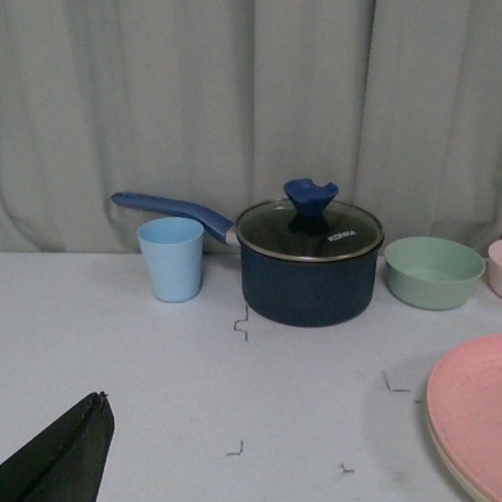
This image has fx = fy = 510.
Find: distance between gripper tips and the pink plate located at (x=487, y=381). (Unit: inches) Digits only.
17.1
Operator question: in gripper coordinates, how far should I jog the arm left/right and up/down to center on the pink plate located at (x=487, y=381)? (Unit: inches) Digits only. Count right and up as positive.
[8.0, -9.7]
